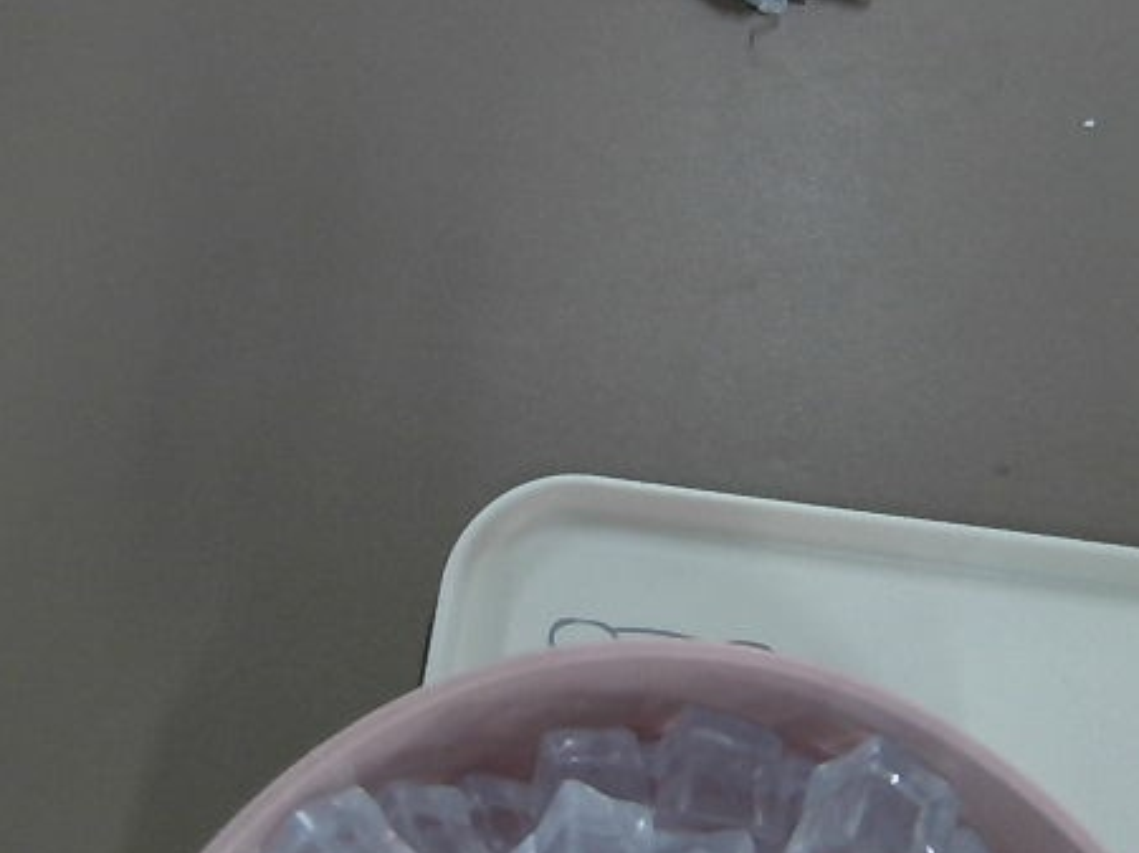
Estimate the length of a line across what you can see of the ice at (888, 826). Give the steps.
True size ~ 2.6 cm
Opposite edges: (805, 799), (942, 845)
Size in the image = sqrt((942 - 805)**2 + (845 - 799)**2) = 145 px
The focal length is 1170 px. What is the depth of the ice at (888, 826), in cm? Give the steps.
Depth = focal length * true size / size in the image = 1170 * 2.6 / 145 = 21.0 cm
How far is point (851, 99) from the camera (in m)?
0.374
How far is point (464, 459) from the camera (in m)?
0.330
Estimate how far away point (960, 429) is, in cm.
33.4
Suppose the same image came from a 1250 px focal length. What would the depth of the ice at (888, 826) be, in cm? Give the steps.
Depth = focal length * true size / size in the image = 1250 * 2.6 / 145 = 22.4 cm
